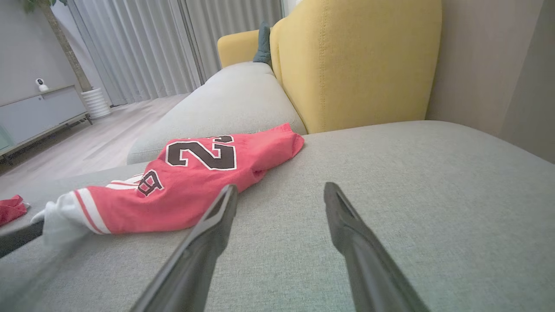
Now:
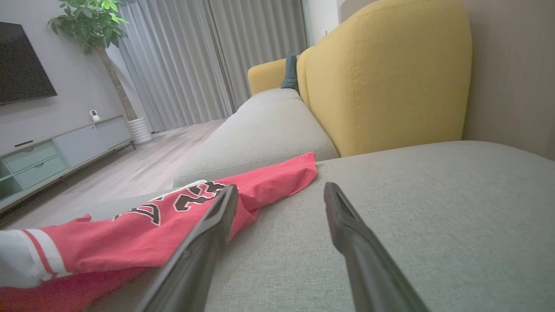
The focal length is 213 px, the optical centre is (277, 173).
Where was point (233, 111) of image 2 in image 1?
[201, 84]
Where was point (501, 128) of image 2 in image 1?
[463, 108]
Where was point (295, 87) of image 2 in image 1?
[268, 62]
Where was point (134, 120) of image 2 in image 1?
[89, 92]
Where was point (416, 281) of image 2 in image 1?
hidden
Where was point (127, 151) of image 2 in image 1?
[82, 126]
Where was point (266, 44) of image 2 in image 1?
[237, 12]
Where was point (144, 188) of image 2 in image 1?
[101, 167]
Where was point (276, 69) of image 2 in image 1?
[248, 40]
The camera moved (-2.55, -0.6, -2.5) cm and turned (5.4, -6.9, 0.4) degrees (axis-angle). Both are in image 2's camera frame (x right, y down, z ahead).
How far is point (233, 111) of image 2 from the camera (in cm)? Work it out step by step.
Match in image 1: (201, 84)
Lens distortion: small
With the camera's turn undone = (201, 84) rotated by (-5.4, 6.9, -0.4) degrees = (230, 110)
Parallax in x = 230 - 233 = -3 px, too small to triangulate
Depth by eye ≈ 378.4 cm
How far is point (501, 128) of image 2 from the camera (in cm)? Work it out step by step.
Match in image 1: (463, 108)
Lens distortion: too large to triangulate
Depth by eye ≈ 46.2 cm
